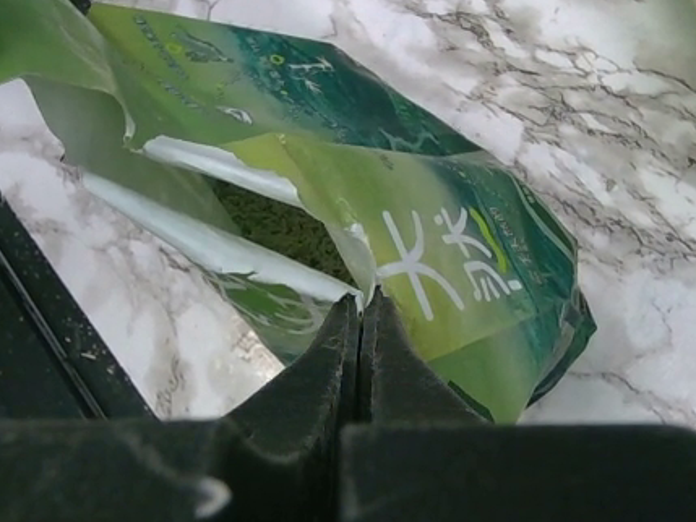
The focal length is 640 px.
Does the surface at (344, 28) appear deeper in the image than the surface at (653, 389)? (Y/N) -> Y
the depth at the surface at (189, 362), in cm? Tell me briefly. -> The camera sees the surface at (189, 362) at a depth of 39.6 cm.
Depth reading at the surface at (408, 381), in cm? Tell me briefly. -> Relative to the camera, the surface at (408, 381) sits at a depth of 9.5 cm.
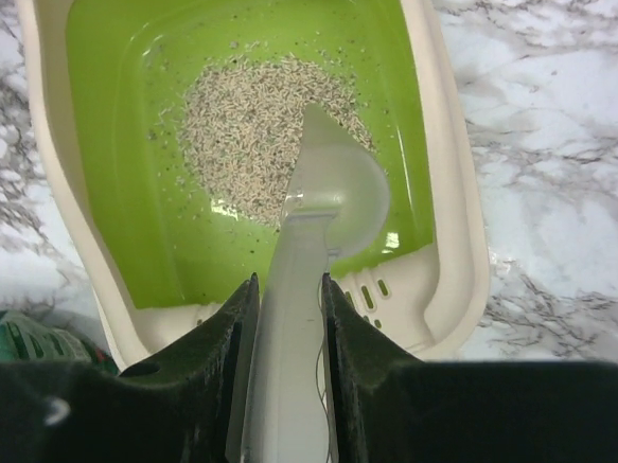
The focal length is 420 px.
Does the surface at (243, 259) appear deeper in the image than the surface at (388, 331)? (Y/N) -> Y
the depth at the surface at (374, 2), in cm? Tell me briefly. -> The camera sees the surface at (374, 2) at a depth of 35.4 cm.
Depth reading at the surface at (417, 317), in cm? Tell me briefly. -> Relative to the camera, the surface at (417, 317) sits at a depth of 26.8 cm.
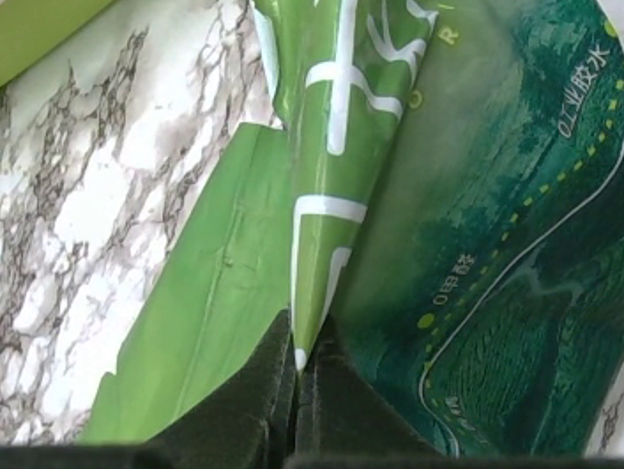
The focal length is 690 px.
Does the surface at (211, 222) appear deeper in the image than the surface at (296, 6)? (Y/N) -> Y
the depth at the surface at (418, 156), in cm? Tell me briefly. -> The camera sees the surface at (418, 156) at a depth of 14.1 cm.
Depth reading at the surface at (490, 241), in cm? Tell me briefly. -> Relative to the camera, the surface at (490, 241) sits at a depth of 15.4 cm.
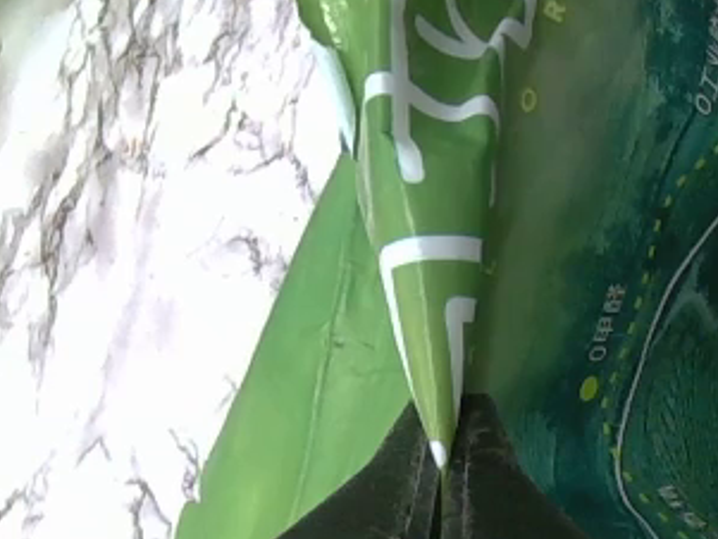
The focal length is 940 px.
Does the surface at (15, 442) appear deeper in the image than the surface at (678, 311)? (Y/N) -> Y
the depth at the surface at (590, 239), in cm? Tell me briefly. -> The camera sees the surface at (590, 239) at a depth of 15.1 cm.
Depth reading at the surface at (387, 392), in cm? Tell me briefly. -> Relative to the camera, the surface at (387, 392) sits at a depth of 16.8 cm.
